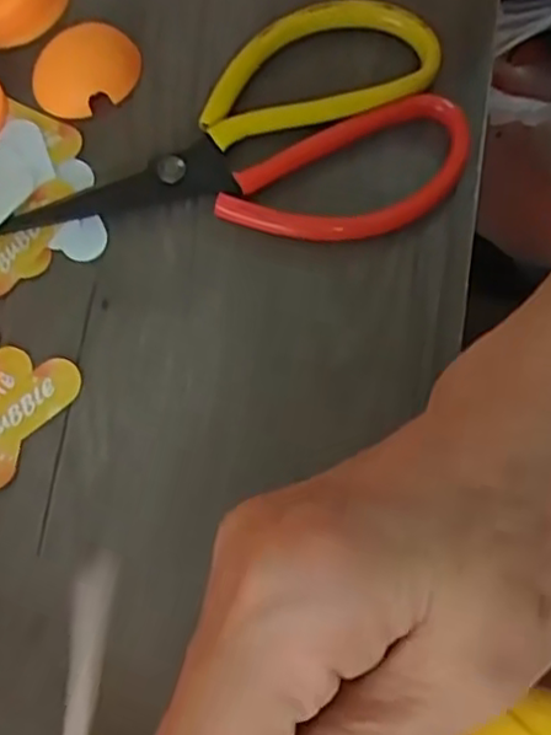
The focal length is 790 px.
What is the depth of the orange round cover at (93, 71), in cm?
30.5
